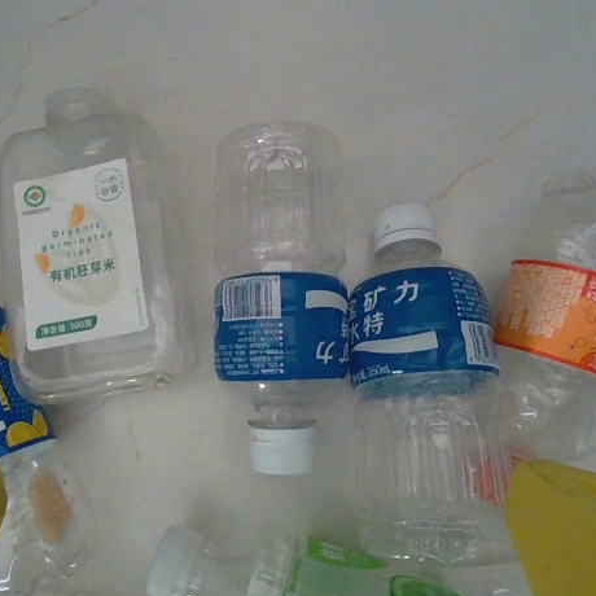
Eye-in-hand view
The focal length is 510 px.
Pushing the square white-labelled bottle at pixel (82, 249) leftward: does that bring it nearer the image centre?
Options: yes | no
no
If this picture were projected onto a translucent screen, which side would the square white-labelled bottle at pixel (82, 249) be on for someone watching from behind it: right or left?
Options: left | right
right
